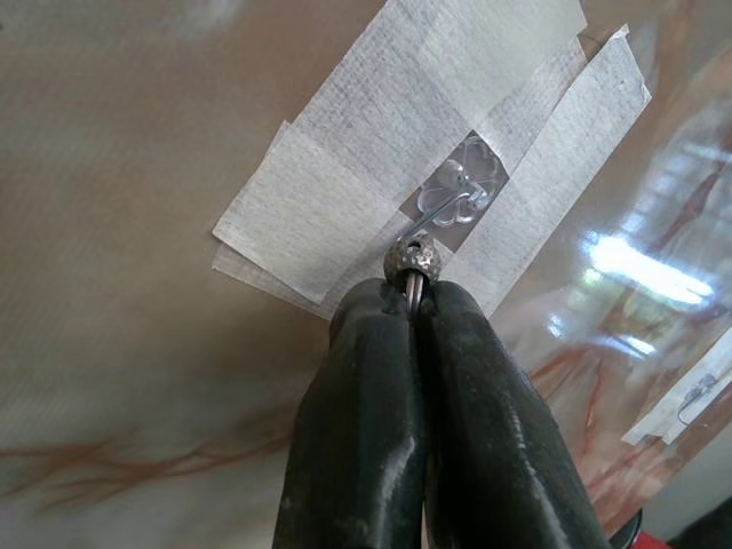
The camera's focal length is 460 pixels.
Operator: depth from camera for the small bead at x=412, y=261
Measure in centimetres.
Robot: Approximately 10.3 centimetres.
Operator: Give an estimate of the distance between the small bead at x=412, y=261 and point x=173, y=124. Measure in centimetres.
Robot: It comes to 5.5 centimetres.
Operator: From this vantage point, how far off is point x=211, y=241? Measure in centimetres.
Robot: About 8.8 centimetres.
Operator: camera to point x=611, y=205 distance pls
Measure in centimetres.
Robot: Depth: 14.5 centimetres.
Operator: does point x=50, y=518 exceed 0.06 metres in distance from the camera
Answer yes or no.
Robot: Yes
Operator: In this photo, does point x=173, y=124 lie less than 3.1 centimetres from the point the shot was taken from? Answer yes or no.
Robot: No
